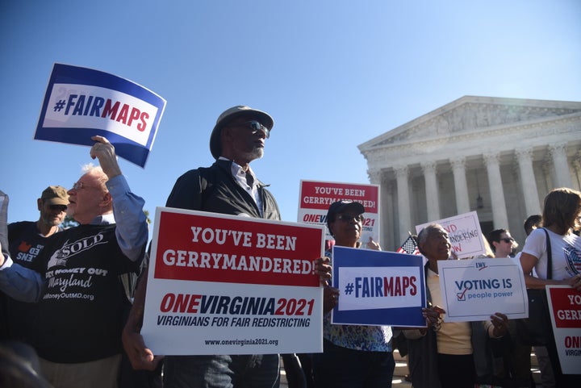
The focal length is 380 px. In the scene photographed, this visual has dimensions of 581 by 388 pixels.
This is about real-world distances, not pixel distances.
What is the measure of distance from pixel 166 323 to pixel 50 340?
984mm

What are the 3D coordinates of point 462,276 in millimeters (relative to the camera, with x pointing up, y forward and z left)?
(-740, 3449, -1549)

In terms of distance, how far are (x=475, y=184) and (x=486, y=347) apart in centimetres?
3651

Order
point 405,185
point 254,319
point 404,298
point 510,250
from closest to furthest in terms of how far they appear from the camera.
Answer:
point 254,319 < point 404,298 < point 510,250 < point 405,185

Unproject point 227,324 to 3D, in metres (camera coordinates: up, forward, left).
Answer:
(-0.71, 2.10, 0.35)

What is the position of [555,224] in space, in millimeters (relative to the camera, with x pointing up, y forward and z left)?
(-308, 3850, -2659)

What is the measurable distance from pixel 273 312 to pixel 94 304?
1.16 metres

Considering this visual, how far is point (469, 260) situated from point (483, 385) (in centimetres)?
113

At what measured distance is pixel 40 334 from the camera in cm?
241

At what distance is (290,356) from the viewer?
2.40 metres

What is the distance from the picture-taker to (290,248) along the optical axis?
2363 mm

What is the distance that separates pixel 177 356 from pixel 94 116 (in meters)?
1.99

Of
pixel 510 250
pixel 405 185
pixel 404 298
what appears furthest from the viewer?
pixel 405 185

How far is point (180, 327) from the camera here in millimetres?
1978

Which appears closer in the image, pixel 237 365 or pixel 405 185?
pixel 237 365

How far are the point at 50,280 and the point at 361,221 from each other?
2.43m

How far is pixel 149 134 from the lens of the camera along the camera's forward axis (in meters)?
3.29

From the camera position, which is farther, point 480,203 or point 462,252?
point 480,203

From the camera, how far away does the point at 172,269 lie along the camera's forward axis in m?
2.04

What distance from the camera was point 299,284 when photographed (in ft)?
7.71

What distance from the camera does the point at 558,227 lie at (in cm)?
384

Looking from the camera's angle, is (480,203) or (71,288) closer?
(71,288)

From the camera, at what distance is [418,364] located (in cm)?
354
